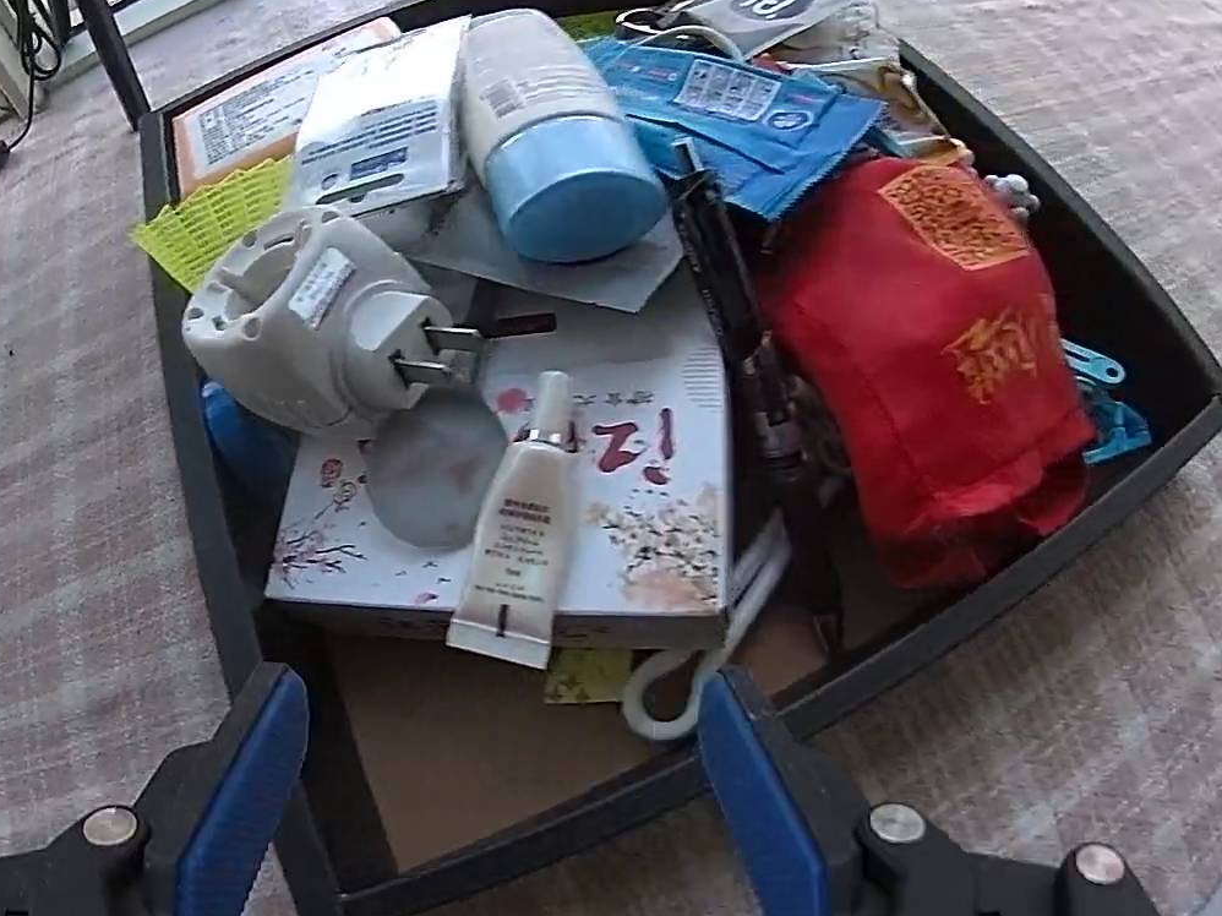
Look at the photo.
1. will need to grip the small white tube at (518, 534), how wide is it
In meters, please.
Approximately 0.02 meters.
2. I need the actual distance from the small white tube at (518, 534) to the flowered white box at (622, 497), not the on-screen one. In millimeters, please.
Approximately 26 millimeters.
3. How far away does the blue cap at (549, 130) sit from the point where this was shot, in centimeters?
Approximately 18 centimeters.
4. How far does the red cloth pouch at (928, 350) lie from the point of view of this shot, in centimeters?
Approximately 15 centimeters.
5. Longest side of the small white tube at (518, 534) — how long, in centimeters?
Approximately 7 centimeters.
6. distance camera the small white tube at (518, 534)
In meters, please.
Approximately 0.17 meters.
